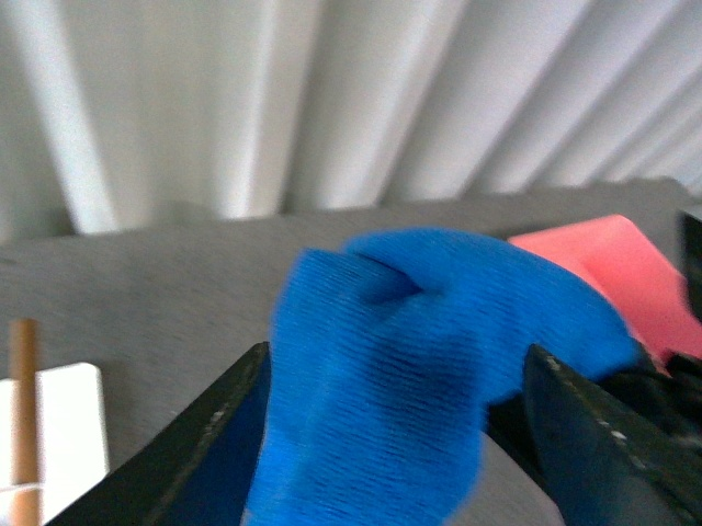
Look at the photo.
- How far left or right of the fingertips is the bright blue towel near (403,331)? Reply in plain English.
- The TCP must translate sideways to align with the bright blue towel, by 0.6 cm right.
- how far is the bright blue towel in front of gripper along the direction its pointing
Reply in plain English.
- Moving straight along its axis, the tool tip reaches the level of the bright blue towel after 2.0 cm.
